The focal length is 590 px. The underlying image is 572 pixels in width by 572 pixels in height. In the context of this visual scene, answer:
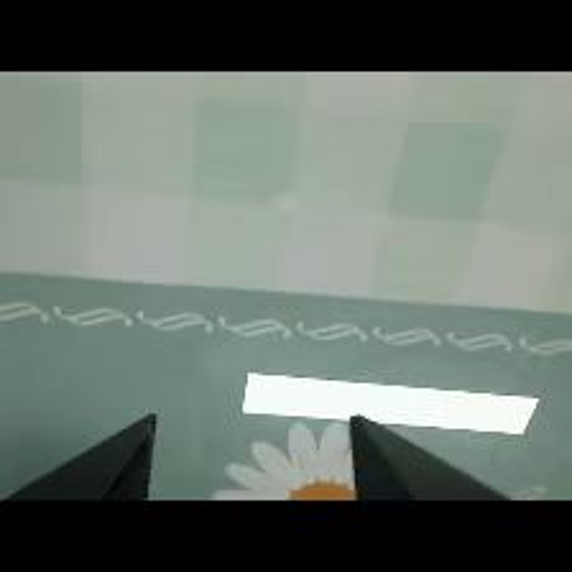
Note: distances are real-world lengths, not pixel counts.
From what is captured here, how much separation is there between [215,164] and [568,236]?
162 mm

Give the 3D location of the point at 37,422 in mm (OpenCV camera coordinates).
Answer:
(-105, 52, 291)

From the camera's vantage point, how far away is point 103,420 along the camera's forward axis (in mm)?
293

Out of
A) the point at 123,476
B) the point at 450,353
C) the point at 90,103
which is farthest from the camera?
the point at 450,353

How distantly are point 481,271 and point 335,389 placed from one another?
8.8 cm

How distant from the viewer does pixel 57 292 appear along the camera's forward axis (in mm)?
256

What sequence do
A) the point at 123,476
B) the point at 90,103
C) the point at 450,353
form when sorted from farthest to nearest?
the point at 450,353, the point at 90,103, the point at 123,476

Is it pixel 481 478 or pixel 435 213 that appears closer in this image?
pixel 435 213

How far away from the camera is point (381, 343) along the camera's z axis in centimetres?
28.2

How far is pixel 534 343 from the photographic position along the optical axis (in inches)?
11.35

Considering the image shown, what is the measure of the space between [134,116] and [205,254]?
63 millimetres

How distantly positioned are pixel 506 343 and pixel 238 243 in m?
0.144

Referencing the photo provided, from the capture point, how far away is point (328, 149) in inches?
9.22

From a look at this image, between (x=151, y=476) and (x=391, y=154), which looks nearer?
(x=391, y=154)

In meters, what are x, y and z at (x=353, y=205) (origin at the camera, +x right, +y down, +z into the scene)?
(0.044, -0.048, 0.247)

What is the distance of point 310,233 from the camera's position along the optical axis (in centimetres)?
25.2

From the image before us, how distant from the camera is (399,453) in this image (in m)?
0.160

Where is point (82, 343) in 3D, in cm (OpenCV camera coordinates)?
(-7.6, 1.2, 27.0)

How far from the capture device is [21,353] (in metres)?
0.270

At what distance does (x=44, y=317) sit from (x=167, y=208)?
0.250ft

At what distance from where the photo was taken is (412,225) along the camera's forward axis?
0.254 m

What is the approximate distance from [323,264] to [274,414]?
0.276 feet

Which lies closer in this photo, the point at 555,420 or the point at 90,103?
the point at 90,103
